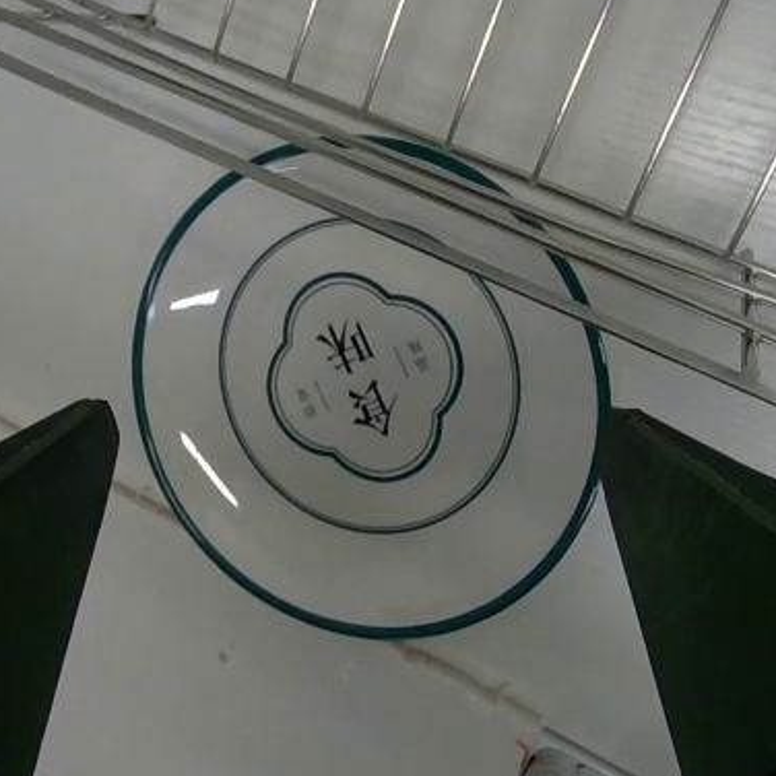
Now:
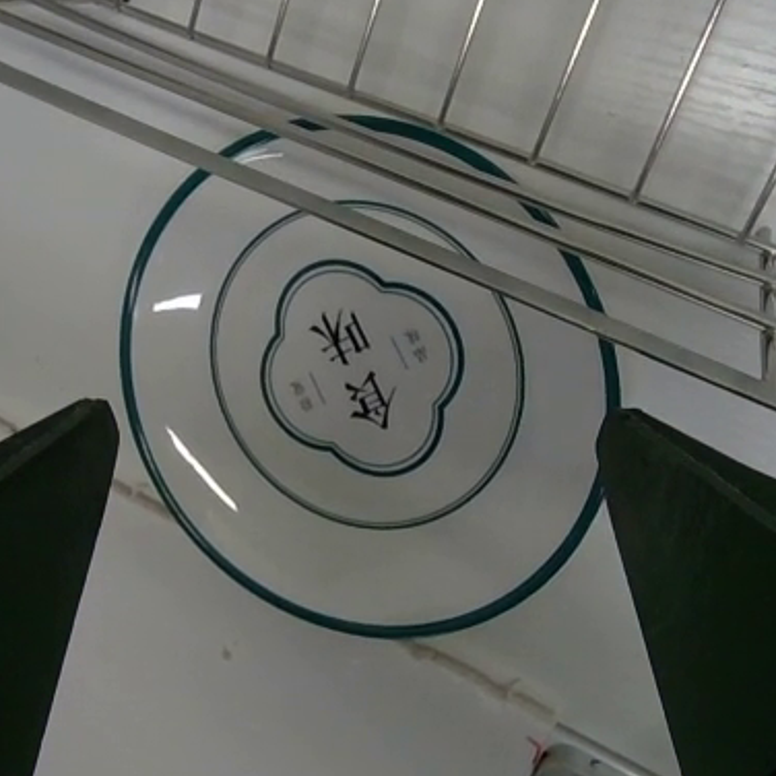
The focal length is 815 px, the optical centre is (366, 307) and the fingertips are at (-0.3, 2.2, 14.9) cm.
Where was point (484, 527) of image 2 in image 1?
[477, 532]
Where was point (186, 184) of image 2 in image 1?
[206, 195]
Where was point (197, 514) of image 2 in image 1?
[200, 516]
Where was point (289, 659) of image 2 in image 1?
[285, 661]
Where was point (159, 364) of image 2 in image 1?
[169, 367]
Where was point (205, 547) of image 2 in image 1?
[207, 549]
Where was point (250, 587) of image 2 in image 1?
[250, 588]
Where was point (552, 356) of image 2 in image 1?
[547, 369]
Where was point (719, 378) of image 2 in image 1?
[702, 367]
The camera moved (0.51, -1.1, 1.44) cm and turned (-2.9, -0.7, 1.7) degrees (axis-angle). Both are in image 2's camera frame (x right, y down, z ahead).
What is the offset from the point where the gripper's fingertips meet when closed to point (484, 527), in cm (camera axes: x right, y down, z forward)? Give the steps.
Same point in image 1: (477, 532)
Lens distortion: small
With the camera's turn undone = (477, 532) rotated by (2.9, 0.7, -1.7) degrees = (492, 485)
Shift in y = 485 - 527 = -42 px
Pixels from centre = 485 - 307 = 178 px
Depth = (focal length · move down - pixels from centre · move ahead) / shift = (815 · (-1.1) - 178 · 1.44) / (-42) = (-896.5 - 256.32) / (-42) = -1152.82 / (-42) = 27.4 cm
Right of the camera = (x - centre x) · depth / focal length = (484 - 366) · 27.4 / 815 = 4.0 cm
Down from the camera = (y - centre y) · depth / focal length = (527 - 307) · 27.4 / 815 = 7.4 cm
From the fingertips = (right, down, depth) - fingertips = (4.0, 7.4, 27.4) - (-0.3, 2.2, 14.9) = (4.3, 5.2, 12.5) cm
Between the fingers? no
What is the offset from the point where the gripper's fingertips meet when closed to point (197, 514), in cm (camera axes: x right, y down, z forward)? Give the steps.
Same point in image 1: (200, 516)
Lens distortion: small
With the camera's turn undone = (200, 516) rotated by (2.9, 0.7, -1.7) degrees = (218, 477)
Shift in y = 477 - 514 = -37 px
Pixels from centre = 477 - 307 = 170 px
Depth = (focal length · move down - pixels from centre · move ahead) / shift = (815 · (-1.1) - 170 · 1.44) / (-37) = (-896.5 - 244.8) / (-37) = -1141.3 / (-37) = 30.8 cm
Right of the camera = (x - centre x) · depth / focal length = (197 - 366) · 30.8 / 815 = -6.4 cm
Down from the camera = (y - centre y) · depth / focal length = (514 - 307) · 30.8 / 815 = 7.8 cm
From the fingertips = (right, down, depth) - fingertips = (-6.4, 7.8, 30.8) - (-0.3, 2.2, 14.9) = (-6.1, 5.6, 15.9) cm
Between the fingers? no
